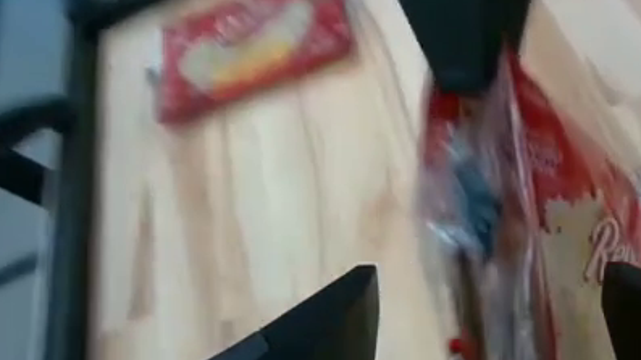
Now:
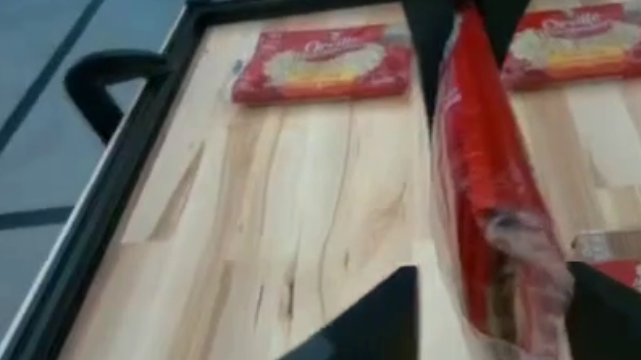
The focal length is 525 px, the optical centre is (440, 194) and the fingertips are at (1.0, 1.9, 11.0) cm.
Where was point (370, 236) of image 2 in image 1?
[369, 243]
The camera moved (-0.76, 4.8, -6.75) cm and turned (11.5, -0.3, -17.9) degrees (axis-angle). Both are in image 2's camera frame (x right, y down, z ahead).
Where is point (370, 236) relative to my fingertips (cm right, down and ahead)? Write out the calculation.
Match in image 1: (369, 243)
Lens distortion: small
Corrected for the turn = (369, 243) rotated by (-11.5, 0.3, 17.9) degrees = (341, 326)
Shift in y = 326 - 236 = 90 px
Pixels from centre = 326 - 194 = 132 px
Depth = (focal length · move down - pixels from centre · move ahead) / shift = (525 · 4.8 - 132 · (-6.75)) / 90 = (2520 - (-891)) / 90 = 3411 / 90 = 37.9 cm
Right of the camera = (x - centre x) · depth / focal length = (370 - 440) · 37.9 / 525 = -5.1 cm
Down from the camera = (y - centre y) · depth / focal length = (236 - 194) · 37.9 / 525 = 3.0 cm
From the fingertips = (right, down, depth) - fingertips = (-5.1, 3.0, 37.9) - (1.0, 1.9, 11.0) = (-6.1, 1.1, 26.9) cm
Between the fingers? no
